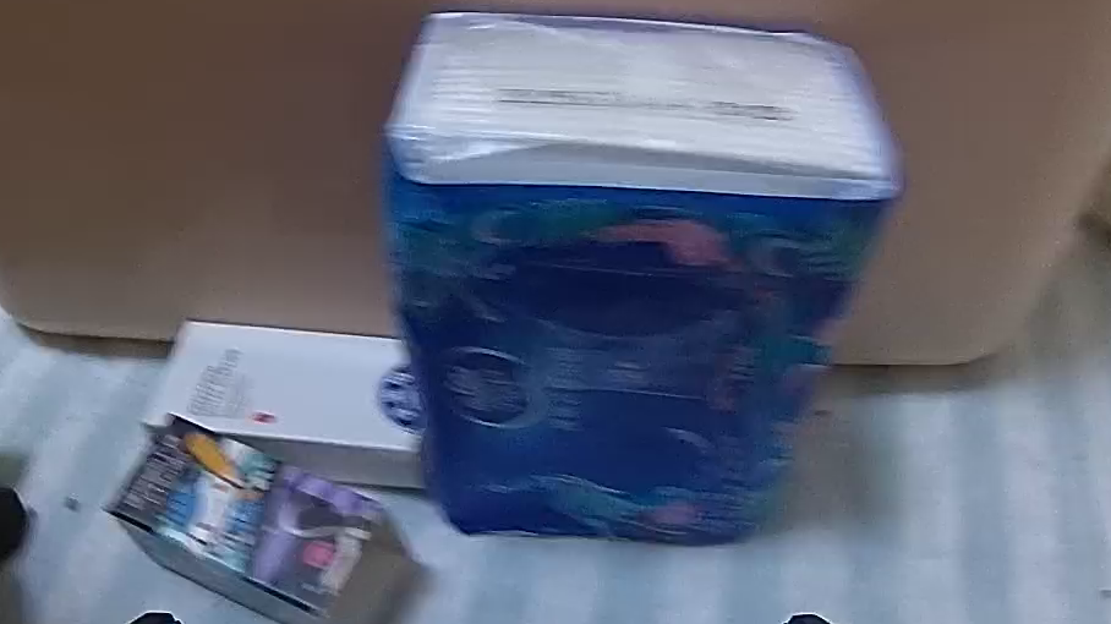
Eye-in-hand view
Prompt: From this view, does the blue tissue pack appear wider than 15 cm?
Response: No

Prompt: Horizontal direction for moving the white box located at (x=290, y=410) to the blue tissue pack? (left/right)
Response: Right

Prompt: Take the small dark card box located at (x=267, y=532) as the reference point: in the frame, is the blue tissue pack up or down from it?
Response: Up

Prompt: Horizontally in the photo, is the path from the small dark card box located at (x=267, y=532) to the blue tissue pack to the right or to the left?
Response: Right

